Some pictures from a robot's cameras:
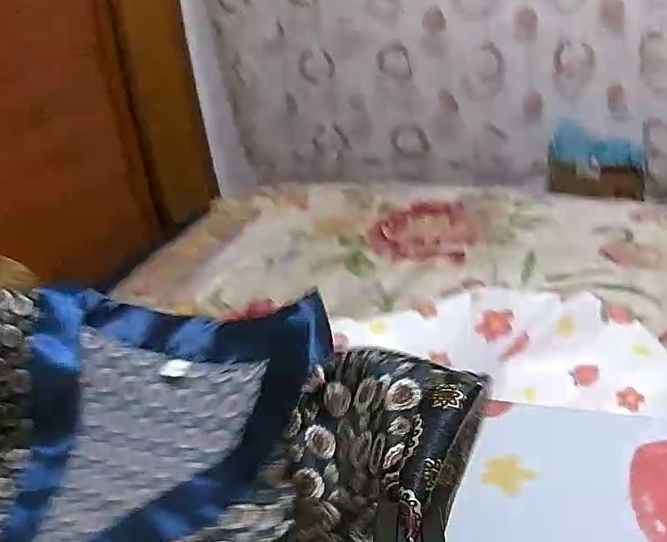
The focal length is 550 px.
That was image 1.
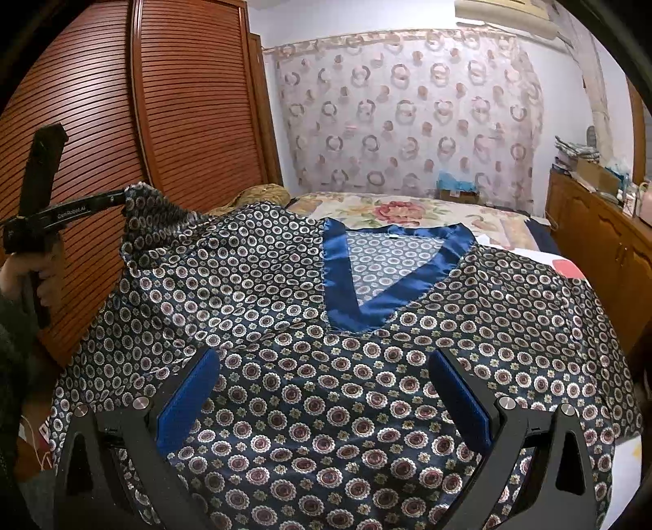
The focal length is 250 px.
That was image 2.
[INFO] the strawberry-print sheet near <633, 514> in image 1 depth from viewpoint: 0.6 ft
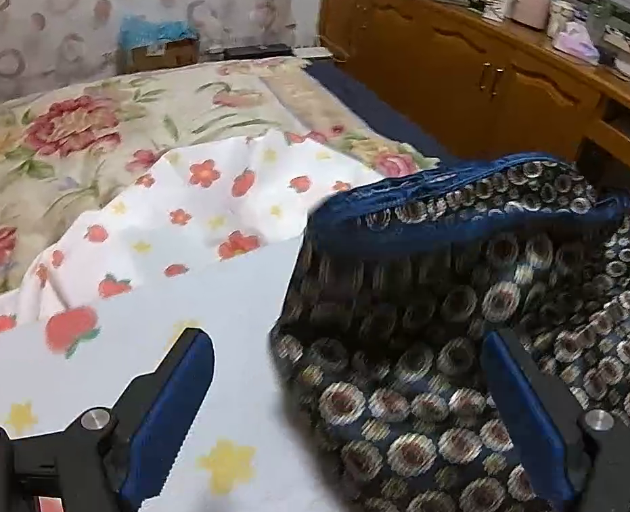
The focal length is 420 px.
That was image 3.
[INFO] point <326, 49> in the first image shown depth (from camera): 6.5 ft
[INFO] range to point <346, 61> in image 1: 6.5 ft
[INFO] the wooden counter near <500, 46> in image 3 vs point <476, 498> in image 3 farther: the wooden counter near <500, 46> in image 3
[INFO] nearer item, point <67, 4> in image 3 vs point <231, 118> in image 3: point <231, 118> in image 3
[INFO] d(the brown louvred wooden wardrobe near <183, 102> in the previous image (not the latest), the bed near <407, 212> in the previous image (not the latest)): 3.8 ft
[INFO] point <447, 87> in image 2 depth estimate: 4.3 ft
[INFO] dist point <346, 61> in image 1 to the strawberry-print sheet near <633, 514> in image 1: 6.5 ft
